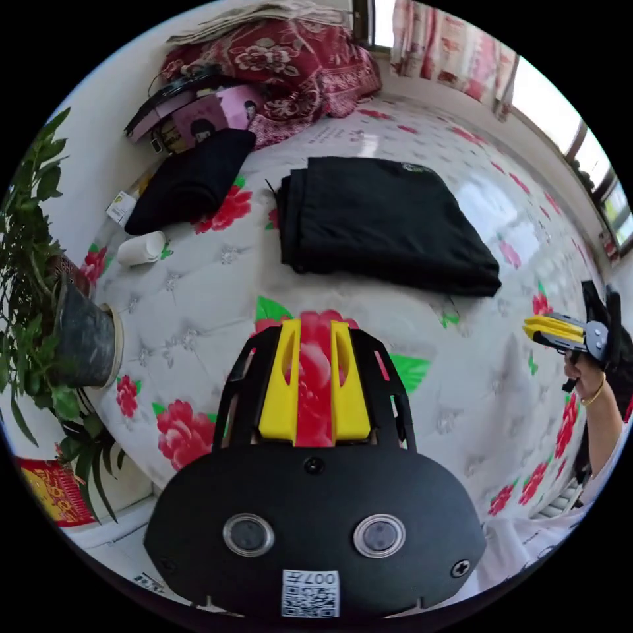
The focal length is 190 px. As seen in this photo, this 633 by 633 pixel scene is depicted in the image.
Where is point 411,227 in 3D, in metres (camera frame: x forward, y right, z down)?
(0.248, 0.148, -0.149)

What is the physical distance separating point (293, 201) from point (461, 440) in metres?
0.437

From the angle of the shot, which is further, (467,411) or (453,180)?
(453,180)

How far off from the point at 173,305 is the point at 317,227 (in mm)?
250

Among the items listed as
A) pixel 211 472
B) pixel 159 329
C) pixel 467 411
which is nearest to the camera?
pixel 211 472

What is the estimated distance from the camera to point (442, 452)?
17.7cm

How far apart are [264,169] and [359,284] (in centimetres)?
33.9

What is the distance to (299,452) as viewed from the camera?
0.050 meters

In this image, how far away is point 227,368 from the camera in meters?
0.215

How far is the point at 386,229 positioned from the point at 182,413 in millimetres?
399

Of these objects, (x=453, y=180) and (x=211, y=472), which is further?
(x=453, y=180)

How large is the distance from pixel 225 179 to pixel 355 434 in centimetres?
41.5

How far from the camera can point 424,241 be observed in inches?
9.52

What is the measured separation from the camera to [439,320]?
0.734 feet

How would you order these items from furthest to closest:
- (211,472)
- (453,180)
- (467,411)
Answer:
(453,180) > (467,411) > (211,472)

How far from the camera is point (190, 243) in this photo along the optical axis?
0.267m

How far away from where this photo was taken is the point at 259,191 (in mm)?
291

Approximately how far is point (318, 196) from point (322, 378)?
0.270 meters

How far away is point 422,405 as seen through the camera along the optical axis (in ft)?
0.644

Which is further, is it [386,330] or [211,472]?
[386,330]

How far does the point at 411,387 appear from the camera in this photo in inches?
7.98

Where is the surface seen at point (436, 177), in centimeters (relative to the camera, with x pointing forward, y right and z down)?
(29.3, 27.4, -33.5)

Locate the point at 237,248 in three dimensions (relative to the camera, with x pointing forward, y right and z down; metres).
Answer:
(0.258, -0.124, -0.115)
